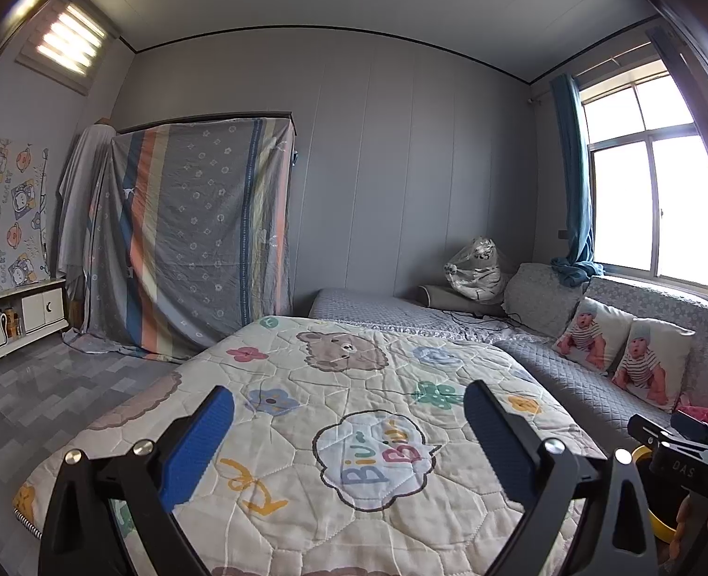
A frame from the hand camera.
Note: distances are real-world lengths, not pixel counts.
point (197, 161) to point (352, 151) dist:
1.19 m
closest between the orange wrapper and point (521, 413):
can't see any orange wrapper
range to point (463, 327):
1.54 m
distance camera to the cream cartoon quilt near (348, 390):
0.46 m
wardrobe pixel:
(194, 231)
